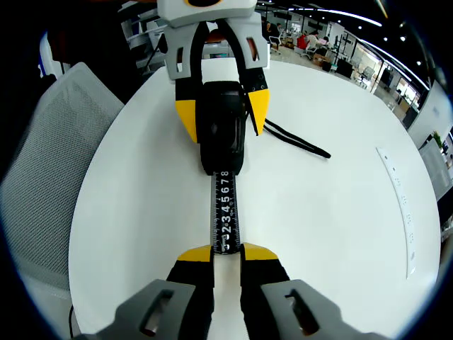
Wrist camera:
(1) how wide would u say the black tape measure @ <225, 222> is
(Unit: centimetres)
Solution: 2.1 centimetres.
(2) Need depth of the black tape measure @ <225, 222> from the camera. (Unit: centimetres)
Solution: 12.4 centimetres.
